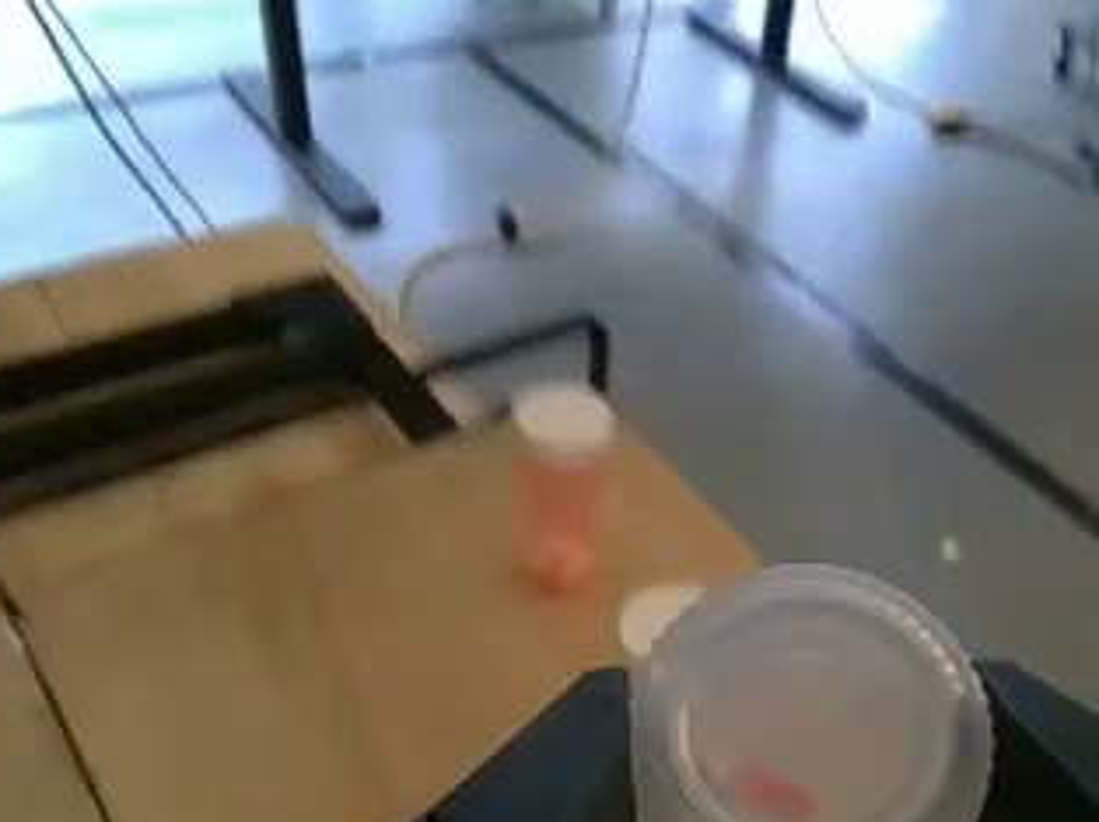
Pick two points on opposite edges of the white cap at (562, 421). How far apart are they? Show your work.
Physical size: about 2.5 cm
Edges: (516, 421), (610, 421)
Size in pixels = 610 - 516 = 94 px
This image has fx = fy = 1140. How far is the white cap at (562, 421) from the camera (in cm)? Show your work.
Distance = focal length * physical size / size in pixels = 1140 * 2.5 / 94 = 30.3 cm
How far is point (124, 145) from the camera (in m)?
2.44
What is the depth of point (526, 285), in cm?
223.3
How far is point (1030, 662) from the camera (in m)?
1.65
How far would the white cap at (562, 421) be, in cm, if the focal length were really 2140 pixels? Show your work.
Distance = focal length * physical size / size in pixels = 2140 * 2.5 / 94 = 56.9 cm
